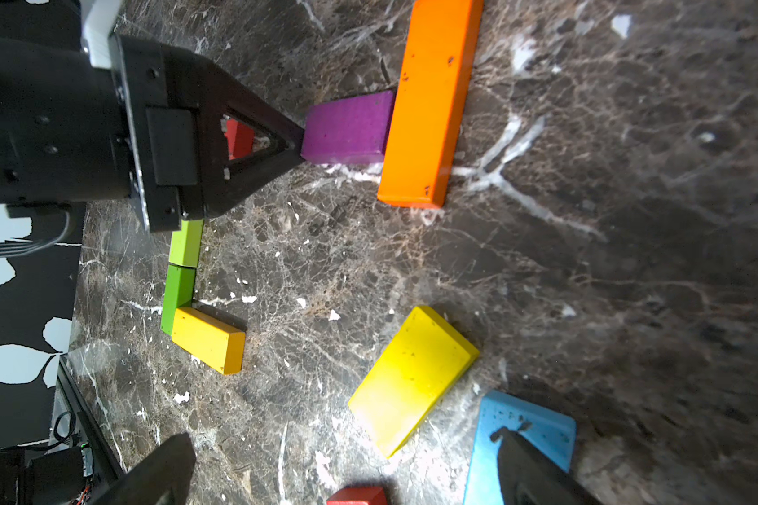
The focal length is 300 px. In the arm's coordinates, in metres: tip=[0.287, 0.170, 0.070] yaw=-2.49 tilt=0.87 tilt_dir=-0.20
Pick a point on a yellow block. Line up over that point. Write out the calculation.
Yellow block: at (428, 355)
Going straight down, the gripper lands at: (407, 414)
Offset right in the picture ≈ 0.011 m
Offset up in the picture ≈ 0.024 m
Picture right, in the arm's axes = (cos(yaw), sin(yaw)) = (cos(-2.49), sin(-2.49)) = (-0.795, -0.606)
Picture up, in the arm's axes = (-sin(yaw), cos(yaw)) = (0.606, -0.795)
Move = offset right × picture right + offset up × picture up = 0.011 × (-0.795, -0.606) + 0.024 × (0.606, -0.795) = (0.006, -0.026) m
Target = tip + move = (0.287, 0.170) + (0.006, -0.026) = (0.293, 0.144) m
Distance to move = √(0.006² + (-0.026)²) = 0.027 m
Lined up before moving (within 0.02 m)? 0.027 ≥ 0.02, so no
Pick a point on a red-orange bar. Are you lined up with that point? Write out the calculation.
Red-orange bar: at (446, 20)
Going straight down, the gripper lands at: (407, 414)
Offset right in the picture ≈ 0.027 m
Offset up in the picture ≈ 0.159 m
Picture right, in the arm's axes = (cos(yaw), sin(yaw)) = (cos(-2.49), sin(-2.49)) = (-0.795, -0.606)
Picture up, in the arm's axes = (-sin(yaw), cos(yaw)) = (0.606, -0.795)
Move = offset right × picture right + offset up × picture up = 0.027 × (-0.795, -0.606) + 0.159 × (0.606, -0.795) = (0.075, -0.143) m
Target = tip + move = (0.287, 0.170) + (0.075, -0.143) = (0.362, 0.027) m
Distance to move = √(0.075² + (-0.143)²) = 0.161 m
Lined up (within 0.02 m)? 0.161 ≥ 0.02, so no
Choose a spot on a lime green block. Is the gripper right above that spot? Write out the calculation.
Lime green block: at (179, 275)
Going straight down, the gripper lands at: (407, 414)
Offset right in the picture ≈ -0.224 m
Offset up in the picture ≈ 0.076 m
Picture right, in the arm's axes = (cos(yaw), sin(yaw)) = (cos(-2.49), sin(-2.49)) = (-0.795, -0.606)
Picture up, in the arm's axes = (-sin(yaw), cos(yaw)) = (0.606, -0.795)
Move = offset right × picture right + offset up × picture up = -0.224 × (-0.795, -0.606) + 0.076 × (0.606, -0.795) = (0.224, 0.075) m
Target = tip + move = (0.287, 0.170) + (0.224, 0.075) = (0.511, 0.245) m
Distance to move = √(0.224² + 0.075²) = 0.236 m
Lined up (within 0.02 m)? 0.236 ≥ 0.02, so no
